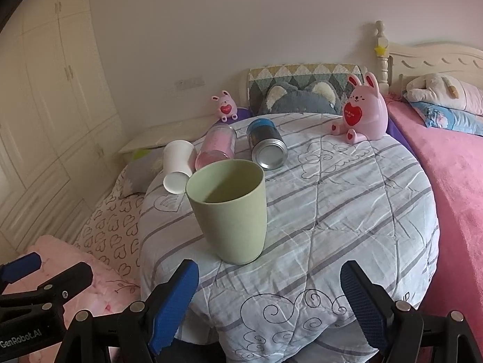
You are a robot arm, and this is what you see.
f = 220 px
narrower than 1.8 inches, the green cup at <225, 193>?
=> no
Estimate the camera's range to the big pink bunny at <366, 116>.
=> 15.1 inches
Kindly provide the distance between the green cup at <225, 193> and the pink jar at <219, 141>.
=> 6.6 inches
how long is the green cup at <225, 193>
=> 4.4 inches
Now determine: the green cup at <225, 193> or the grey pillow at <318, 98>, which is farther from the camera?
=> the grey pillow
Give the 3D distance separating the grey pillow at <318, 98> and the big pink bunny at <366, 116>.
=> 25.9 inches
